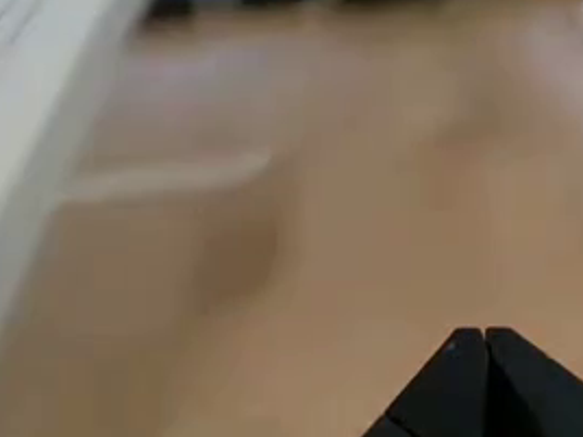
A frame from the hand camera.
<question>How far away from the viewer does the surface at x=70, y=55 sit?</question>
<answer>about 17.3 centimetres</answer>
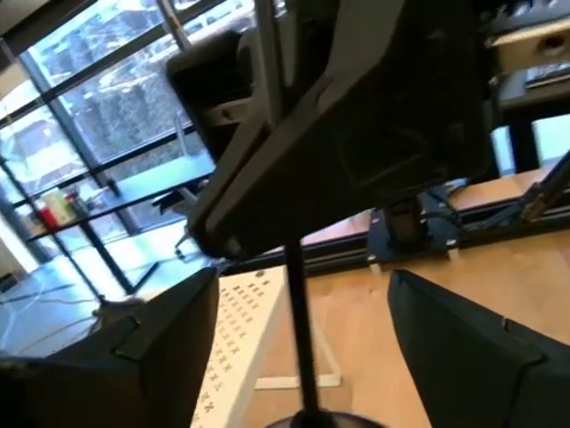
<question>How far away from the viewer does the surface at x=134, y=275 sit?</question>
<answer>about 318.6 centimetres</answer>
